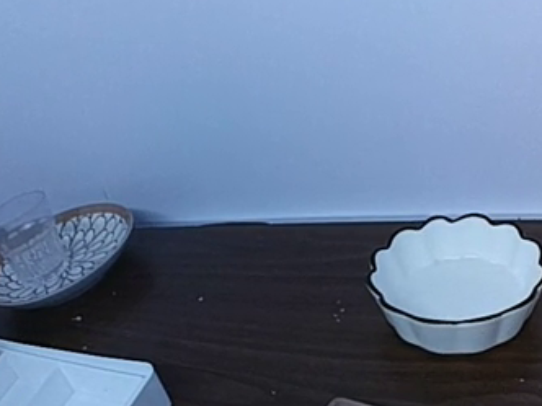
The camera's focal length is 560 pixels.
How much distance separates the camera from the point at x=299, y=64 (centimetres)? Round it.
56
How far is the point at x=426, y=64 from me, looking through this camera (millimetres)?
510
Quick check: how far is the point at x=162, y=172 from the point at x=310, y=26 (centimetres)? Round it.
27
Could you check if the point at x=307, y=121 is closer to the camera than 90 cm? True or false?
True.
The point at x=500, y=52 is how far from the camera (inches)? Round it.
19
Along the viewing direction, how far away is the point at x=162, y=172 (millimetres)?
688
